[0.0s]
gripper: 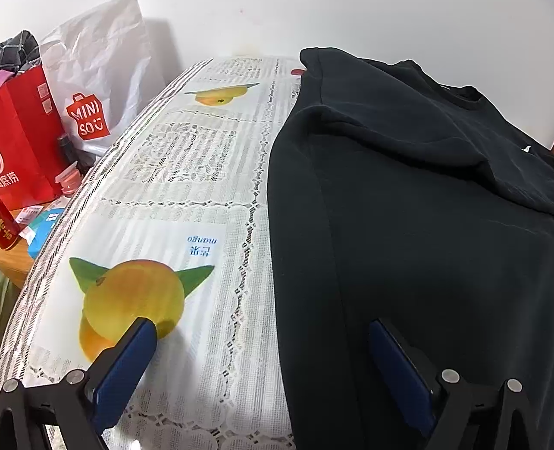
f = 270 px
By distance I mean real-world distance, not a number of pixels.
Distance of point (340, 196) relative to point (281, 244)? 5.0 centimetres.
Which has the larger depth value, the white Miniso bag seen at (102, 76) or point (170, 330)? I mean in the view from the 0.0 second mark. The white Miniso bag seen at (102, 76).
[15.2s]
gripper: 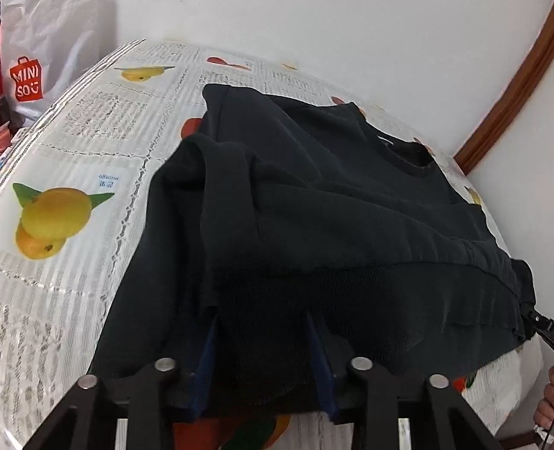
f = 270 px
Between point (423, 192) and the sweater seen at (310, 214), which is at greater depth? Point (423, 192).
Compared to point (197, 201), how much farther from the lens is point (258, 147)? 6.7 centimetres.
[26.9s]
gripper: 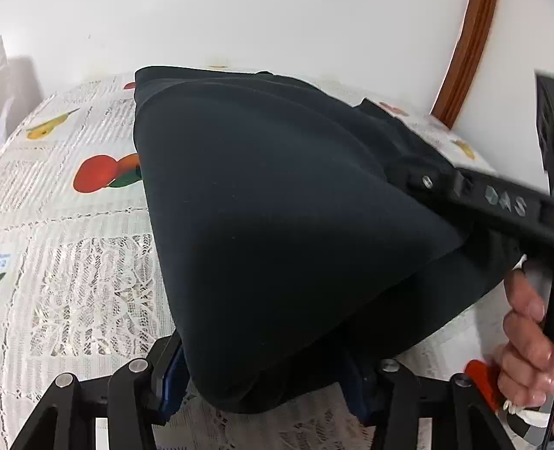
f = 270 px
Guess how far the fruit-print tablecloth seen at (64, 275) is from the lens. 12.2 centimetres.
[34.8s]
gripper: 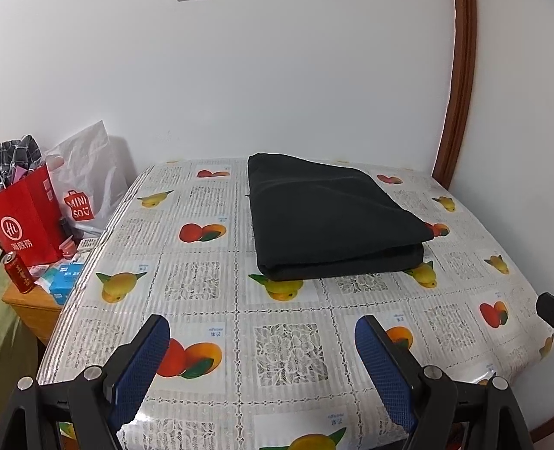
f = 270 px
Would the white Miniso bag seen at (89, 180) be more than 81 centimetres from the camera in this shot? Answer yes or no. No.
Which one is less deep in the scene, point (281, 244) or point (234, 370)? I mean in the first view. Point (234, 370).
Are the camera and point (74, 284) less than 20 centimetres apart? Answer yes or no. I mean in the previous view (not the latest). Yes.
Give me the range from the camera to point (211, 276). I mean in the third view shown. 8.4 centimetres.
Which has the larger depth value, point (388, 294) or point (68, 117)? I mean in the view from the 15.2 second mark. Point (68, 117).
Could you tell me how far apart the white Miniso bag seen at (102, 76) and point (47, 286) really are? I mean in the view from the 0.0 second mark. 38.1 centimetres.
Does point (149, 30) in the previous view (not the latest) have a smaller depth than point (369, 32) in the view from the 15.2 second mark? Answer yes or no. Yes.
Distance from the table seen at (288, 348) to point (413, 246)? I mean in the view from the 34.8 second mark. 26.8 centimetres.
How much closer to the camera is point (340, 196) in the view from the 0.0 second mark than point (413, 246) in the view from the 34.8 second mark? 24.9 centimetres.
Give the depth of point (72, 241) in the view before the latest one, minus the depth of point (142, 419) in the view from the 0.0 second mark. 6.5 centimetres.
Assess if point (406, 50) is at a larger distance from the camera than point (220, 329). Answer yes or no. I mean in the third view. Yes.
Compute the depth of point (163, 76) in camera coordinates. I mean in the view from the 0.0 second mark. 44.2 centimetres.
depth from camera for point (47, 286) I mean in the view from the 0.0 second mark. 10.6 centimetres.
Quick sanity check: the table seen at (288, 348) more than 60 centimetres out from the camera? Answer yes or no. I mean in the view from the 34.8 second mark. No.
